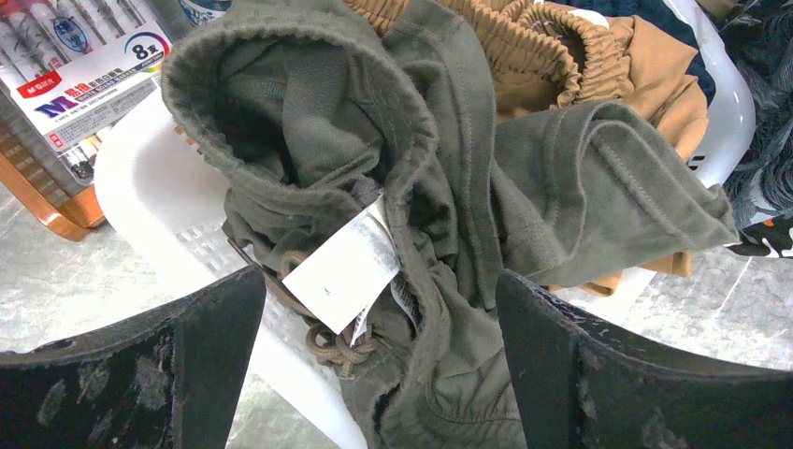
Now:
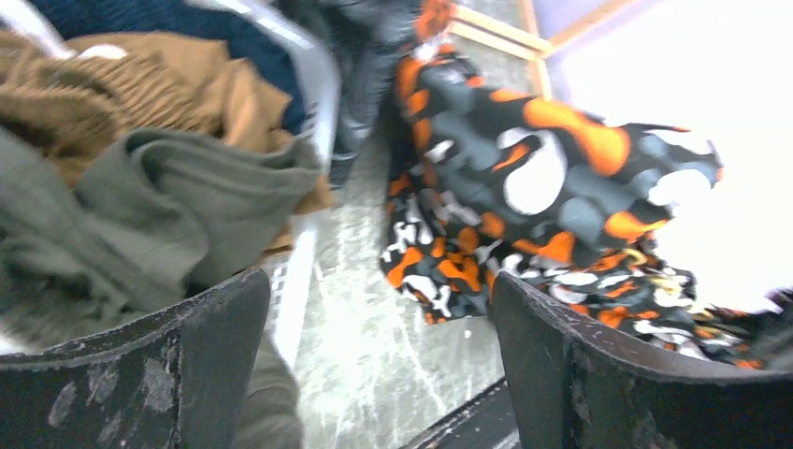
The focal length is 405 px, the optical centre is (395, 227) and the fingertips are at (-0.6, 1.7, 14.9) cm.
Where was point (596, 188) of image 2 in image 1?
out of view
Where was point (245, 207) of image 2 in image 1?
[636, 232]
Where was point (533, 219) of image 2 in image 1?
out of view
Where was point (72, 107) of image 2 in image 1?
[543, 56]
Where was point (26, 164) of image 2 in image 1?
[479, 90]
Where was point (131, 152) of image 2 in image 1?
[592, 121]
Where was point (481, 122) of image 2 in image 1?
out of view
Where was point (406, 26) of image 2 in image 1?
out of view
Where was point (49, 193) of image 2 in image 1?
[471, 124]
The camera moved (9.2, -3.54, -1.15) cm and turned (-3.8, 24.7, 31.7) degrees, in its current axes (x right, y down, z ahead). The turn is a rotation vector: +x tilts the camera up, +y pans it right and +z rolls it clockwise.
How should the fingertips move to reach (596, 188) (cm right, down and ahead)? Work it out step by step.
Same point in image 1: out of view, so can't triangulate
Depth ≈ 21.4 cm
Right of the camera = (x - centre x) · depth / focal length = (596 - 395) · 21.4 / 405 = 10.6 cm
Down from the camera = (y - centre y) · depth / focal length = (188 - 227) · 21.4 / 405 = -2.1 cm
Offset = (right, down, depth) - fingertips = (10.6, -2.1, 21.4) - (-0.6, 1.7, 14.9) = (11.2, -3.8, 6.5) cm
Would closing now pinch that exact spot? no
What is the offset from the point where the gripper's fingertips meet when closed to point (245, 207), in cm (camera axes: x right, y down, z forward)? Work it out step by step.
Same point in image 1: (636, 232)
Lens distortion: small
Without the rotation = (636, 232) rotated by (3.8, -24.7, -31.7) degrees = (412, 139)
Disparity in x = 412 - 245 = 167 px
Pixels from centre = 412 - 395 = 17 px
Depth = (focal length · move right - pixels from centre · move ahead) / disparity = (405 · 9.2 - 17 · (-1.15)) / 167 = (3726 - (-19.55)) / 167 = 3745.55 / 167 = 22.4 cm
Right of the camera = (x - centre x) · depth / focal length = (245 - 395) · 22.4 / 405 = -8.3 cm
Down from the camera = (y - centre y) · depth / focal length = (207 - 227) · 22.4 / 405 = -1.1 cm
Offset = (right, down, depth) - fingertips = (-8.3, -1.1, 22.4) - (-0.6, 1.7, 14.9) = (-7.7, -2.8, 7.5) cm
Would closing now pinch that exact spot? no
